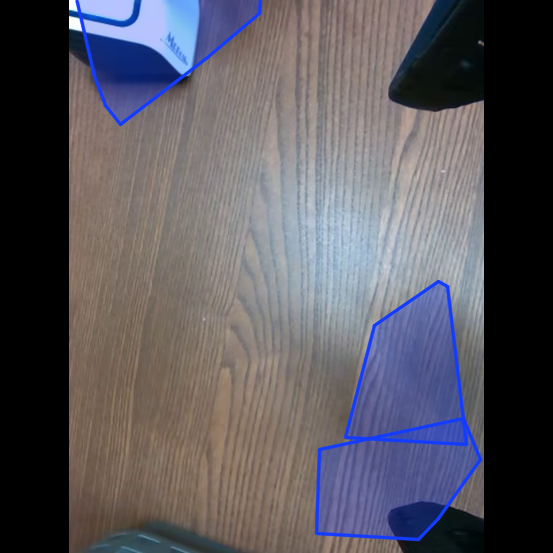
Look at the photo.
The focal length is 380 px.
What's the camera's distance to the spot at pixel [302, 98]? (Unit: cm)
37.0 centimeters.
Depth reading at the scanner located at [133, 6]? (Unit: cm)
34.5 centimeters.
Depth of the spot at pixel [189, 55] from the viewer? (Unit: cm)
39.0 centimeters.
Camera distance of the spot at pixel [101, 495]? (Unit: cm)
35.7 centimeters.
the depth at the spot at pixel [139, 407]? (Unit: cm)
36.1 centimeters.
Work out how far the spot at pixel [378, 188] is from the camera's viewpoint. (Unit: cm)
34.0 centimeters.
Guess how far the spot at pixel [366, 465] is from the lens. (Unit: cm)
30.6 centimeters.
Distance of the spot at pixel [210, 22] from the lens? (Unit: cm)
40.6 centimeters.
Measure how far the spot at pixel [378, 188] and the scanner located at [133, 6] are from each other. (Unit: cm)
26.5 centimeters.
